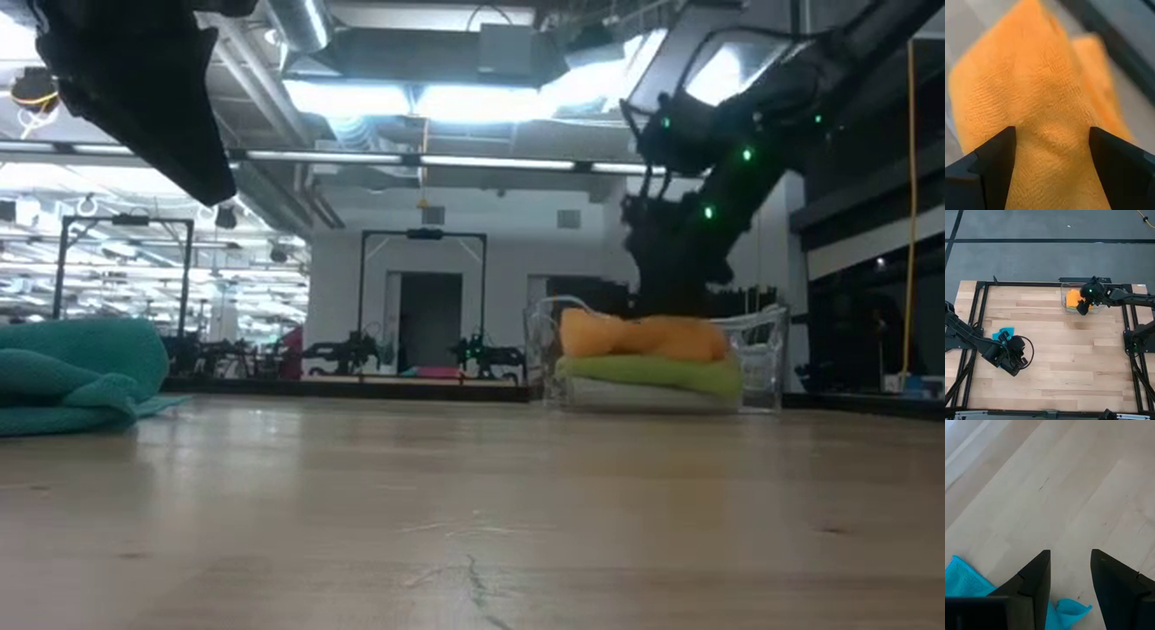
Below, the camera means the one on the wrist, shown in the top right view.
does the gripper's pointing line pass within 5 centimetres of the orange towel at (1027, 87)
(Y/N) Y
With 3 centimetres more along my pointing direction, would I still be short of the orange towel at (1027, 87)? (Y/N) N
